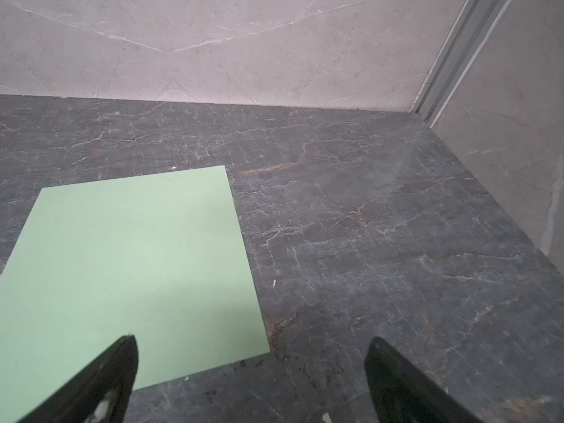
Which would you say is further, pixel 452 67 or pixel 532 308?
pixel 452 67

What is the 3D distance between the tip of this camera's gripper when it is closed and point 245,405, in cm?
7.7

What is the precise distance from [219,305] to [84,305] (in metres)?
0.100

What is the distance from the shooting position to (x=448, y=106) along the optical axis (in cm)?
42.6

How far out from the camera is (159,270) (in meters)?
0.186

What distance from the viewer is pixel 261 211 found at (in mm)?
243

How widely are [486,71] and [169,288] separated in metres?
0.485

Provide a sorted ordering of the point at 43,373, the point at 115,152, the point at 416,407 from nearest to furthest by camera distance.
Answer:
the point at 416,407 < the point at 43,373 < the point at 115,152

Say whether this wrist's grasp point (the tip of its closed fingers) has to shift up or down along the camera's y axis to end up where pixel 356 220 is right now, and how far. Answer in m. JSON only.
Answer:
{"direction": "up", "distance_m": 0.042}

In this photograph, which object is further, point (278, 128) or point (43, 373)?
point (278, 128)

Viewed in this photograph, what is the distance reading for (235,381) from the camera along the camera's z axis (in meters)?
0.148

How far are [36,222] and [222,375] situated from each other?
0.715 ft

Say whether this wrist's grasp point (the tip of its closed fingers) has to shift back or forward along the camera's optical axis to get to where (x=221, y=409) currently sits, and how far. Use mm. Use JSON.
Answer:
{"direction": "forward", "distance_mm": 44}

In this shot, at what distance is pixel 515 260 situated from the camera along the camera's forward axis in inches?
9.74

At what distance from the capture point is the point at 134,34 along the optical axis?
1.085 ft

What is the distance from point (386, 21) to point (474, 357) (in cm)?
40.6

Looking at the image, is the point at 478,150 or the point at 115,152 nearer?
the point at 115,152

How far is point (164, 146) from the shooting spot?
0.961 ft

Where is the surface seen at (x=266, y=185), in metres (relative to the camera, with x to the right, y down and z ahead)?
(-0.019, -0.027, 0.269)

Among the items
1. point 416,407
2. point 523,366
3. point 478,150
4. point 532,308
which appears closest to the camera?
point 416,407

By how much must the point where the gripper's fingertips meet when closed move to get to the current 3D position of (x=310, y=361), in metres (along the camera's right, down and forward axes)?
(0.031, 0.044, 0.070)

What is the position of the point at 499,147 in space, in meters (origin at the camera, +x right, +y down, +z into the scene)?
(0.288, -0.080, 0.356)

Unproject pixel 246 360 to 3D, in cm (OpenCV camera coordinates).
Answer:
(-2.4, 9.3, 15.7)

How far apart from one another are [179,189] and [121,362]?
194 mm

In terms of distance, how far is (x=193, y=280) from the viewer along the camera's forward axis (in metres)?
0.186

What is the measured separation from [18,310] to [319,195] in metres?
0.274

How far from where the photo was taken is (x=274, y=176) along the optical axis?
11.07 inches
